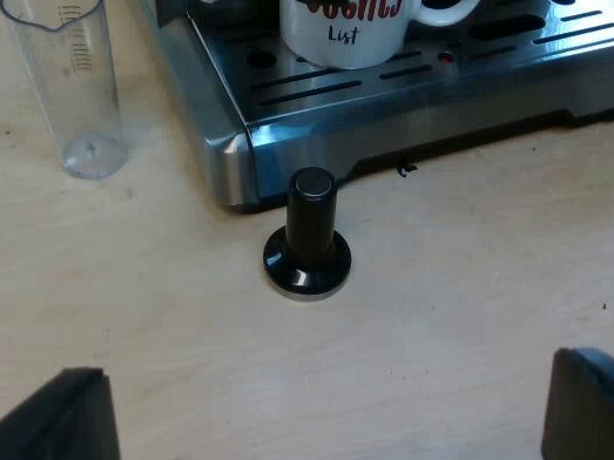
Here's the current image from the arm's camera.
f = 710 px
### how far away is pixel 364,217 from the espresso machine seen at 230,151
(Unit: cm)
9.4 centimeters

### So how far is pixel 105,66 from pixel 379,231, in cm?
18.1 centimeters

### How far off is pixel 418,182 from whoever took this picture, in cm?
45.5 centimeters

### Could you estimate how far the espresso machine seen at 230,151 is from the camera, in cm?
39.3 centimeters

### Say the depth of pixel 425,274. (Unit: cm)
40.8 centimeters

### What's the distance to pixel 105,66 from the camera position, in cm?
39.3 centimeters

